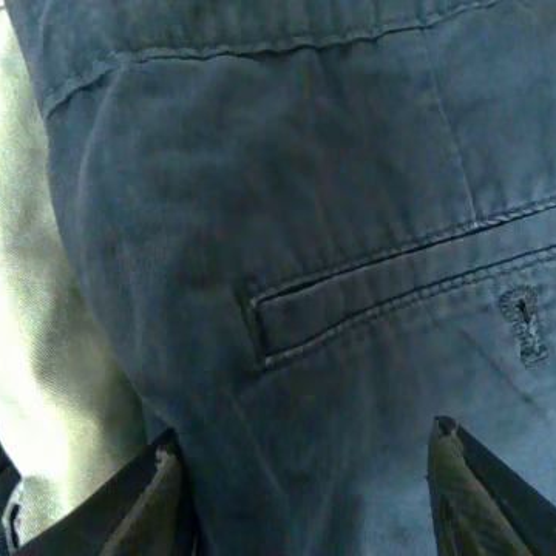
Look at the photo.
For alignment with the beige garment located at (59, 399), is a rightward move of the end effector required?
no
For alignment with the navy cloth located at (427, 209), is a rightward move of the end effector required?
yes
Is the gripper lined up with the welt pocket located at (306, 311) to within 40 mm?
yes
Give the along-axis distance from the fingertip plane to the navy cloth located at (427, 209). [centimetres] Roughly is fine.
About 5 cm, forward only.
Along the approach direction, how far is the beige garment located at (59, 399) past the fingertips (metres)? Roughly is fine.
0.01 m.
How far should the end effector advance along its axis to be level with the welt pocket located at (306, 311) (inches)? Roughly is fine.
1 in more.
